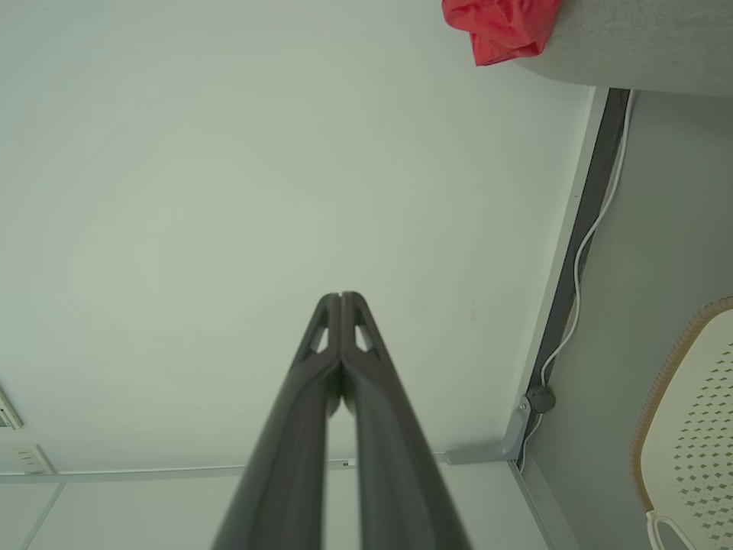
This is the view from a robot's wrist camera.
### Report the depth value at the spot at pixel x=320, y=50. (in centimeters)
49.6 cm

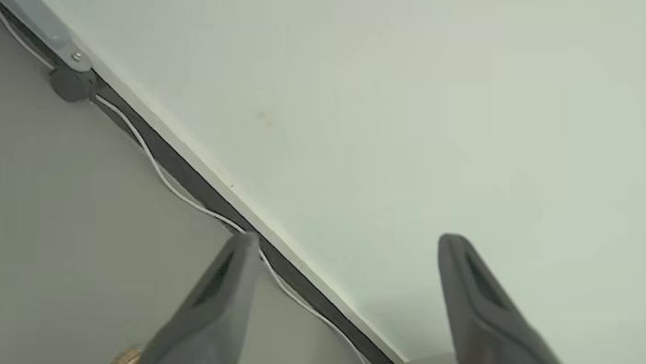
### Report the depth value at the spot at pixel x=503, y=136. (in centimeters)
61.3 cm

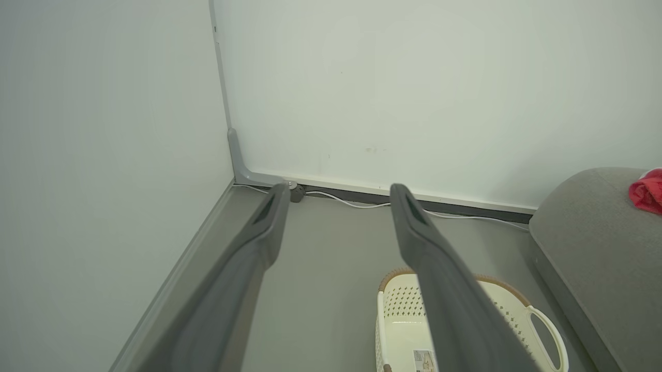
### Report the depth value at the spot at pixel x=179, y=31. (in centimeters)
41.9 cm

